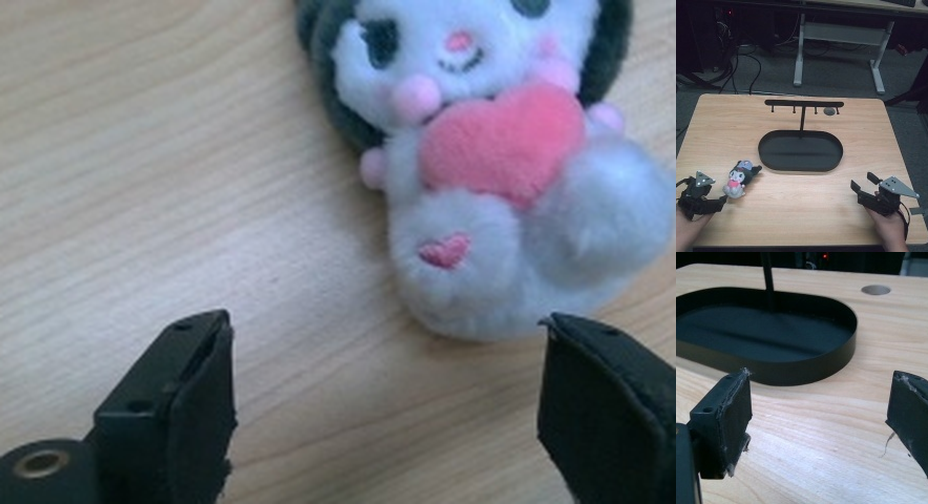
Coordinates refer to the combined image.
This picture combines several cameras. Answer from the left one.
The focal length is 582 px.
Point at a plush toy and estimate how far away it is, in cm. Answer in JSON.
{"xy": [490, 188], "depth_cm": 10.7}
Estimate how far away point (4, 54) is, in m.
0.178
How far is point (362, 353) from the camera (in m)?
0.145
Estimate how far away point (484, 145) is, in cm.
10.6
